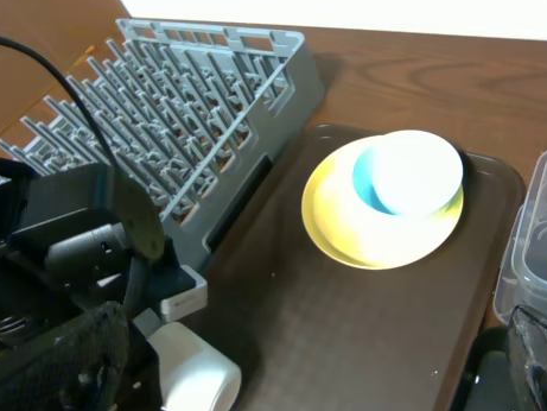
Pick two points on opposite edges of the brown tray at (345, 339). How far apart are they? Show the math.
Actual size ~ 30.5 cm
Edge pixels: (226, 237), (479, 322)
Size in the image = sqrt((479 - 226)**2 + (322 - 237)**2) = 267 px
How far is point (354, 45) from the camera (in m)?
0.660
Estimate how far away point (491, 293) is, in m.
0.368
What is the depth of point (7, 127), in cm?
82.6
